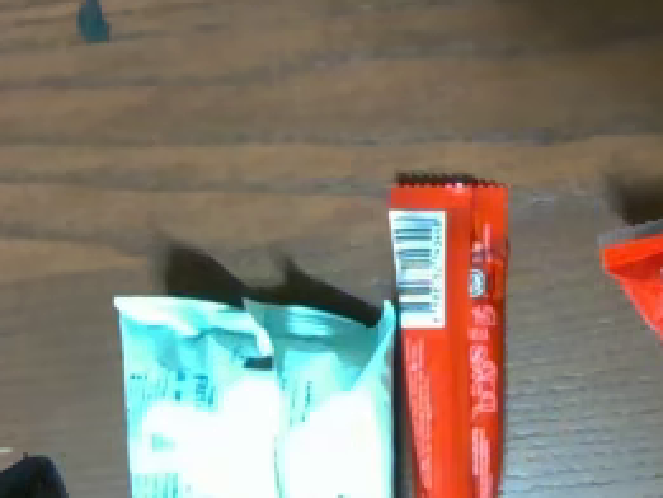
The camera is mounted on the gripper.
<question>What distance is the point at column 555, row 415 from the camera at (centimetres)? No need to be exact.</question>
<answer>23 cm</answer>
<question>What distance is the point at column 623, row 341 from the camera at (centimetres)? No need to be exact.</question>
<answer>22 cm</answer>
<question>What distance is the point at column 209, row 123 from the camera at (centimetres)? No need to be exact.</question>
<answer>26 cm</answer>
<question>What distance is the point at column 77, row 450 from the camera at (centimetres)? No need to be exact.</question>
<answer>27 cm</answer>
<question>What distance is the point at column 267, row 26 from the camera at (centimetres)? No need to be exact.</question>
<answer>25 cm</answer>
<question>What distance is the point at column 565, row 237 from the camera at (centimetres)? No need to be exact.</question>
<answer>23 cm</answer>
